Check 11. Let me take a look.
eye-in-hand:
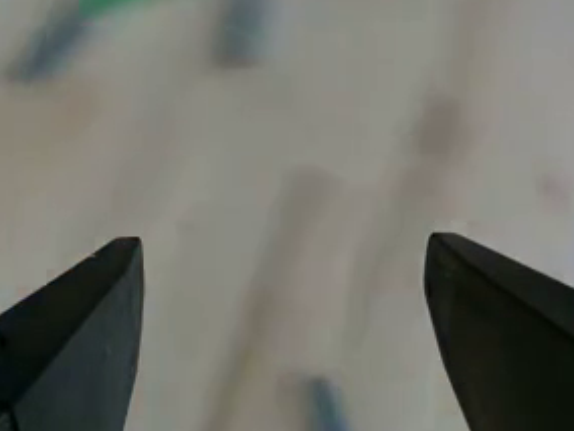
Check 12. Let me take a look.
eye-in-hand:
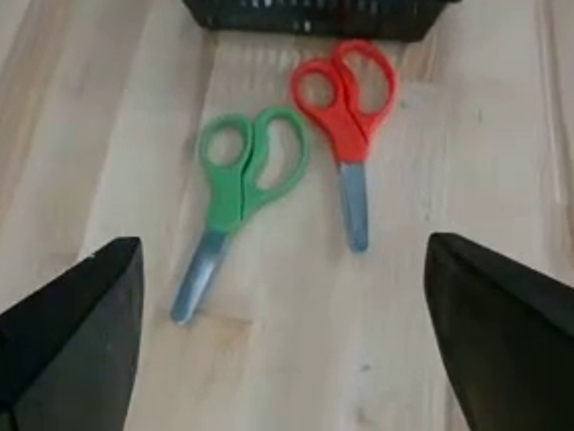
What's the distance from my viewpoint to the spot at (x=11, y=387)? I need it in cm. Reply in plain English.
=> Measured from the camera, the spot at (x=11, y=387) is 6.0cm away.
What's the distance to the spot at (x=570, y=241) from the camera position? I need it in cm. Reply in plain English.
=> The spot at (x=570, y=241) sits 32.1cm from the camera.
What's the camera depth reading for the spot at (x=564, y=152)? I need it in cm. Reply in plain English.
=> The spot at (x=564, y=152) is at a depth of 34.0cm.
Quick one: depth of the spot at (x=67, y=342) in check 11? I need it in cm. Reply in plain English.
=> The distance between the lens and the spot at (x=67, y=342) in check 11 is 7.0cm.
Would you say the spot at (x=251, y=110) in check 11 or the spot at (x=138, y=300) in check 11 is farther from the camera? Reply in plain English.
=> Given the spot at (x=251, y=110) in check 11 and the spot at (x=138, y=300) in check 11, the farther one from the lens is the spot at (x=251, y=110) in check 11.
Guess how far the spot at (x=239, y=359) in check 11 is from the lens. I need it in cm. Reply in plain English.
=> From where the picture was taken, the spot at (x=239, y=359) in check 11 is about 27.1cm away.
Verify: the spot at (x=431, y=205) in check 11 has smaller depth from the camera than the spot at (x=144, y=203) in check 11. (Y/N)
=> N
